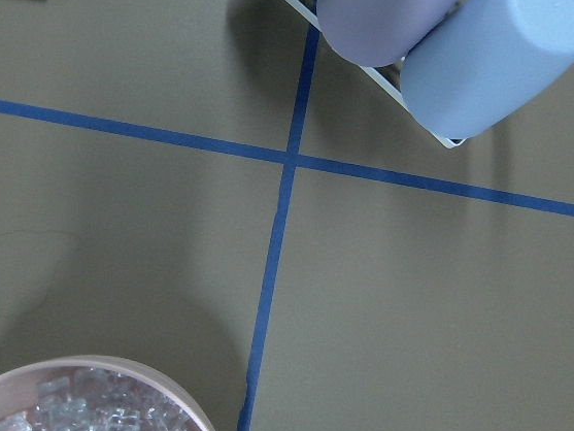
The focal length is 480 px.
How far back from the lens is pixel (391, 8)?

about 27.2 cm

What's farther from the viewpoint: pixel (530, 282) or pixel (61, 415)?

pixel (530, 282)

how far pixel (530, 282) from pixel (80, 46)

about 41.5 cm

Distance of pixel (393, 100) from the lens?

about 39.4 cm

